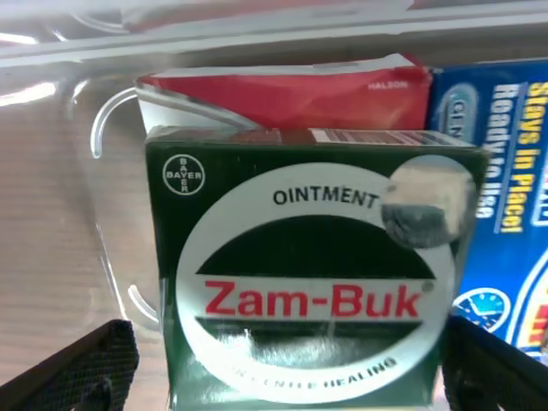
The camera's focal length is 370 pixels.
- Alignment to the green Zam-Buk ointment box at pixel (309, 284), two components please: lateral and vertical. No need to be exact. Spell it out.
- Right: seven millimetres and up: twenty-four millimetres
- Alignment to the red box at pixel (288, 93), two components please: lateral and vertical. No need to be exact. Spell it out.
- Right: three millimetres and up: fifty-seven millimetres
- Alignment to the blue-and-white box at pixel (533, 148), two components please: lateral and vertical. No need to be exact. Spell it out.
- Right: seventy millimetres and up: forty-two millimetres
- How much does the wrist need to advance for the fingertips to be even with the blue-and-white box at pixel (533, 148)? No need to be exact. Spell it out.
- Twenty-six millimetres
